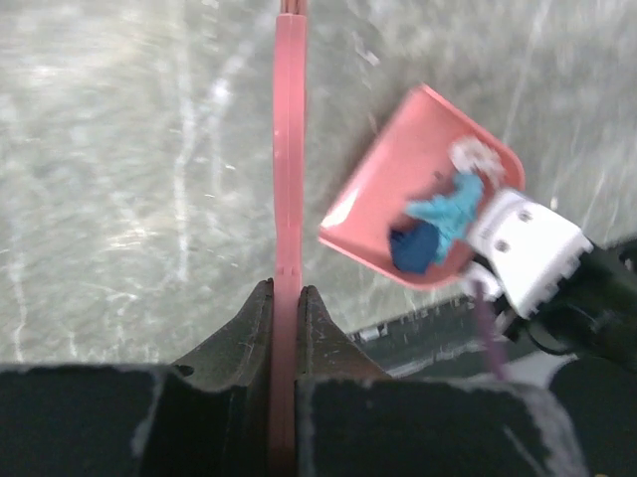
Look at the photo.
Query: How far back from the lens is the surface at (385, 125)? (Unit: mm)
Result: About 366 millimetres
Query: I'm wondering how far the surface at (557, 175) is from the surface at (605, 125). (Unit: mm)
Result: About 62 millimetres
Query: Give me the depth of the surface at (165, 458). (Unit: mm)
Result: About 40 millimetres
